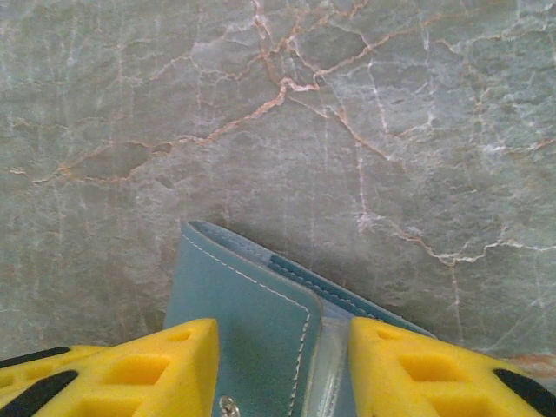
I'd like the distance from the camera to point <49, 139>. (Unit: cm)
17.5 cm.

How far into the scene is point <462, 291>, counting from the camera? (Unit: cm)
9.3 cm.

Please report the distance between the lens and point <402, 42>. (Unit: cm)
10.2 cm.

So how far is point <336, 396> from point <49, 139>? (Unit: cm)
18.2 cm.

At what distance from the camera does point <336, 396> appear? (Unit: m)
0.091 m.

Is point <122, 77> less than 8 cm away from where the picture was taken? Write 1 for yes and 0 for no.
0

